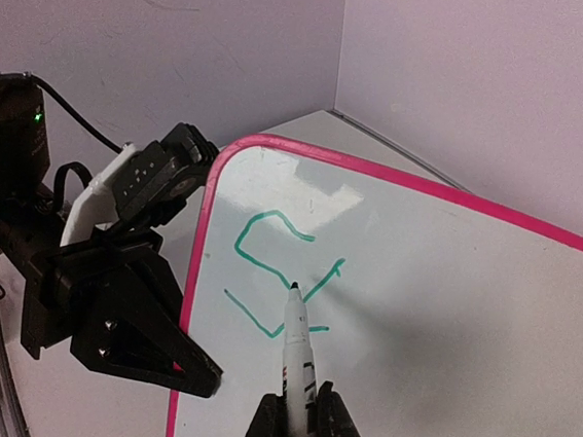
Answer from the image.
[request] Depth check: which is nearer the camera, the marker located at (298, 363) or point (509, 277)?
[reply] marker located at (298, 363)
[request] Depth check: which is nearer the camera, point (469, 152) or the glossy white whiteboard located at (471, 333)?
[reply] glossy white whiteboard located at (471, 333)
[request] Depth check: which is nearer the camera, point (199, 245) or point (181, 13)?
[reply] point (199, 245)
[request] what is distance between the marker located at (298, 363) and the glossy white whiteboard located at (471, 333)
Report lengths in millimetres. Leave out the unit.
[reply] 78
